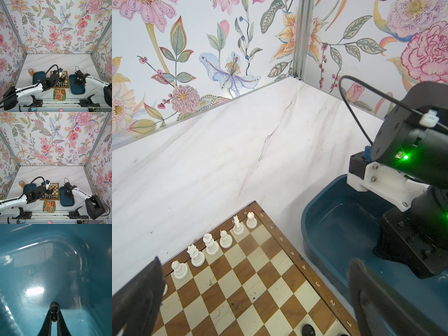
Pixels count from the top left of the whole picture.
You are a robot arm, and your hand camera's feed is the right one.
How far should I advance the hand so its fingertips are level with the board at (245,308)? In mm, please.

around 80 mm

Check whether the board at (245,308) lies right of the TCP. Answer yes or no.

no

